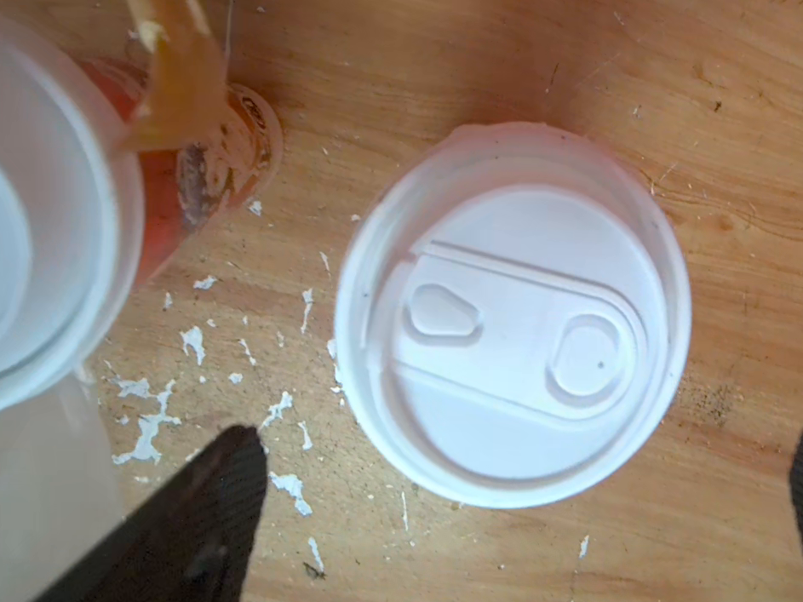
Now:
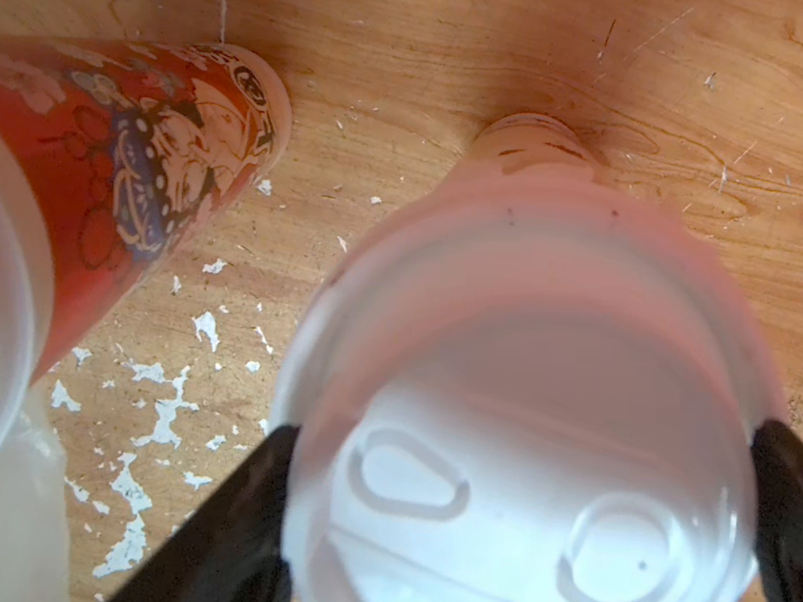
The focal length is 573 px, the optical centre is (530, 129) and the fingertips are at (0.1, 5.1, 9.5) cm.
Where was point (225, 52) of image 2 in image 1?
[231, 85]
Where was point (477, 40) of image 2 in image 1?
[444, 78]
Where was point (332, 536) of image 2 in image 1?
[394, 368]
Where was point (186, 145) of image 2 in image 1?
[217, 144]
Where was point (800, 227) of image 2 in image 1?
[716, 234]
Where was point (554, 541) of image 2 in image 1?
[541, 353]
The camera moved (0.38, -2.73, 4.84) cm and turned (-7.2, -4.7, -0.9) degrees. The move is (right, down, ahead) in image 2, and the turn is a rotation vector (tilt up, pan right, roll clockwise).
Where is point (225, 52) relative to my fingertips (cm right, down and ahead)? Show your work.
In image 1: (231, 85)
Lens distortion: small
With the camera's turn undone = (231, 85) rotated by (7.2, 4.7, 0.9) degrees = (285, 10)
Disparity in x = 285 - 225 = 60 px
Pixels from centre = 285 - 530 = -245 px
Depth = (focal length * move right - pixels from centre * move ahead) / disparity = (573 * 0.38 - (-245) * 4.84) / 60 = (217.74 - (-1185.8)) / 60 = 1403.54 / 60 = 23.4 cm
Right of the camera: about -12.4 cm
Down from the camera: about -2.9 cm
From the fingertips = (right, down, depth) - fingertips = (-12.4, -2.9, 23.4) - (0.1, 5.1, 9.5) = (-12.5, -8.0, 13.9) cm
Between the fingers? no
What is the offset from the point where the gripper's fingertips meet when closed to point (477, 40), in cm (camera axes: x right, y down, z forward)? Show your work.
In image 1: (444, 78)
Lens distortion: small
With the camera's turn undone = (444, 78) rotated by (7.2, 4.7, 0.9) degrees = (492, 4)
Disparity in y = 4 - 40 = -36 px
Pixels from centre = 4 - 129 = -125 px
Depth = (focal length * move down - pixels from centre * move ahead) / disparity = (573 * (-2.73) - (-125) * 4.84) / (-36) = (-1564.29 - (-605)) / (-36) = -959.29 / (-36) = 26.6 cm
Right of the camera: about -2.5 cm
Down from the camera: about -3.8 cm
From the fingertips = (right, down, depth) - fingertips = (-2.5, -3.8, 26.6) - (0.1, 5.1, 9.5) = (-2.6, -8.9, 17.1) cm
Between the fingers? no
